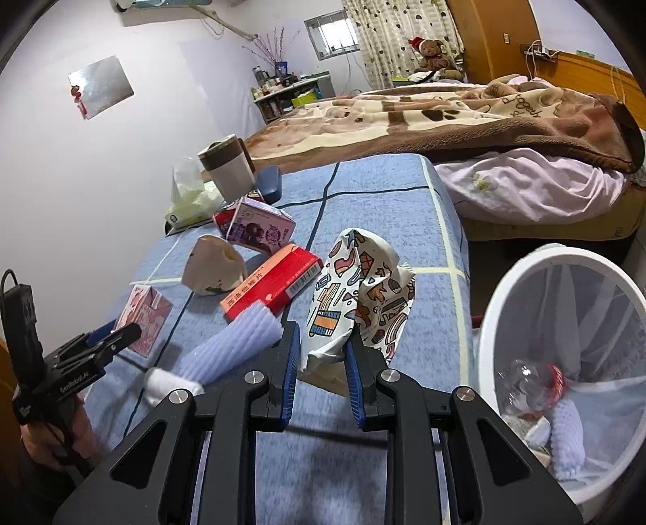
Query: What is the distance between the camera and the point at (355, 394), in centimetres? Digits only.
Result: 7.8
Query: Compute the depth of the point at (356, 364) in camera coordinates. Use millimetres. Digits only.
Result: 86
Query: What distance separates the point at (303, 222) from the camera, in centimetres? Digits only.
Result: 35.1
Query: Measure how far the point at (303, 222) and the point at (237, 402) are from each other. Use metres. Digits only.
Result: 0.305
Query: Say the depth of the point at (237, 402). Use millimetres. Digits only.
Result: 65
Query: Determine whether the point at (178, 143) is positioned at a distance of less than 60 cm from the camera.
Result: No.
